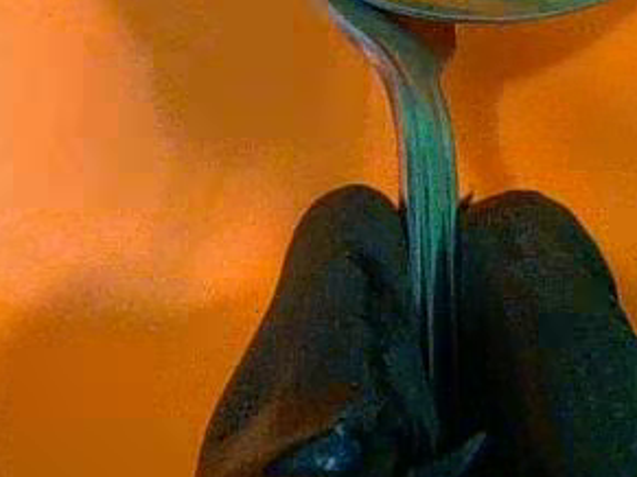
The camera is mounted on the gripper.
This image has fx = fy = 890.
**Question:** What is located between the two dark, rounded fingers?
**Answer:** A shiny, narrow, handle-like strip is located between the two dark fingers.

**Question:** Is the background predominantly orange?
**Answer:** Yes, the background is predominantly orange.

**Question:** which one closer to camera, the spot at (351, 296) or the spot at (99, 322)? Answer in a sentence.
**Answer:** In the depth comparison of the spot at (351, 296) and the spot at (99, 322), the closer one is the spot at (351, 296).

**Question:** Looking at this photo, what's the depth of the spot at (559, 423)? (Unit: cm) Answer in a sentence.
**Answer:** Looking through the camera, the spot at (559, 423) is about 6.3cm away.

**Question:** Can you tell if the spot seen at (427, 117) is more than 22cm away from the camera? (yes/no)
**Answer:** no

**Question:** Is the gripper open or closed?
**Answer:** The gripper appears to be mostly closed, with its fingers on either side of an object.

**Question:** please estimate depth for the spot at (307, 303)
(Unit: cm) Answer in a sentence.
**Answer:** The spot at (307, 303) appears at a camera distance of 7.3cm.

